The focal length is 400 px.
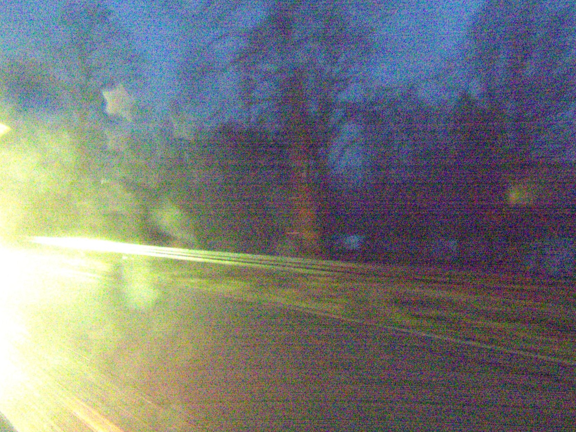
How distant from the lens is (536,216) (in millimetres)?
30829

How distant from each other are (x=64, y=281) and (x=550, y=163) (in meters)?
34.2

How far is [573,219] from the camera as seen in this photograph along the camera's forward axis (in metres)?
29.4

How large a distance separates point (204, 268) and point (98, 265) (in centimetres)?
384

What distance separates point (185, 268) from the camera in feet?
39.9

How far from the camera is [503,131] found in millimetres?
32184

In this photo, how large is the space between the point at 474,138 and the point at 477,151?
5435mm

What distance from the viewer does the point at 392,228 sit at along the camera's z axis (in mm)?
41929

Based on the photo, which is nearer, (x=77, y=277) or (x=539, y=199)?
(x=77, y=277)

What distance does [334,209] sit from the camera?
192ft

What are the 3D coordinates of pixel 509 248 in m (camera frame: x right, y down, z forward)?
(17.50, 2.50, 30.89)

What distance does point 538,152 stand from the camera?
1195 inches

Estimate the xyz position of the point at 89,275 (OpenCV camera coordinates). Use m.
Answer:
(-5.45, 1.59, 11.20)

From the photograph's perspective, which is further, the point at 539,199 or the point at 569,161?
the point at 569,161

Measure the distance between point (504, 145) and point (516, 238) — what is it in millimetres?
7488

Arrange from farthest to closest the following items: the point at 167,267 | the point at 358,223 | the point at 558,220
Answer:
the point at 358,223, the point at 558,220, the point at 167,267

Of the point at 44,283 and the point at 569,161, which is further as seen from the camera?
the point at 569,161

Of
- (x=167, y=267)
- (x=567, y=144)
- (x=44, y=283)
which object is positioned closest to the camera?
(x=44, y=283)

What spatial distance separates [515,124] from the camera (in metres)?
30.7

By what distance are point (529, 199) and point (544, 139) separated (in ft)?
15.3

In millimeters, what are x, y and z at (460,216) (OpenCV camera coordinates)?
(21927, -3, 49894)

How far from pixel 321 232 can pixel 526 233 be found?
17.5 metres

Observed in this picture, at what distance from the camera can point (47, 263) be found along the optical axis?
15438mm
